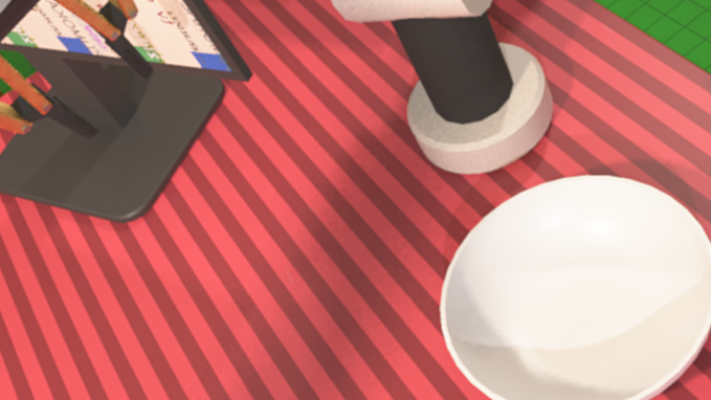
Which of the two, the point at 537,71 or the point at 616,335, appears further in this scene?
the point at 537,71

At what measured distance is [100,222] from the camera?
35.04 inches

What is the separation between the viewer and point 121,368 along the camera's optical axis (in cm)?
77.7

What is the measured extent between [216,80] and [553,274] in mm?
406

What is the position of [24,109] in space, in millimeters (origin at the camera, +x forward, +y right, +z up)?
(530, -174, 48)

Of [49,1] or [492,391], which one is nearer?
[492,391]

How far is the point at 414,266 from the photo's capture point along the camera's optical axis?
2.378 feet

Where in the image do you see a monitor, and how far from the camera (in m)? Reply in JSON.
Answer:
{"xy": [128, 118], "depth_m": 0.943}

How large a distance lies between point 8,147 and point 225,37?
392 millimetres

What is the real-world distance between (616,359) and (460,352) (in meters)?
0.097

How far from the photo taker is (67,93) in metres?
0.930

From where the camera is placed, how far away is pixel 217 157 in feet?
2.890

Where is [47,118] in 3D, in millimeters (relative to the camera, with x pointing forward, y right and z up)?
(999, -306, 81)

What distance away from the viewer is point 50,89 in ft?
3.373

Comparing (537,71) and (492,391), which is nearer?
(492,391)

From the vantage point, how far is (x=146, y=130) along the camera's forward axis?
3.041 ft

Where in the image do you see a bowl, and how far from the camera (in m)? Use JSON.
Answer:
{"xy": [580, 298], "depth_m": 0.650}

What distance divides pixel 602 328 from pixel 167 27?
1.206 ft

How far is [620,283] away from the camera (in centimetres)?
64.6
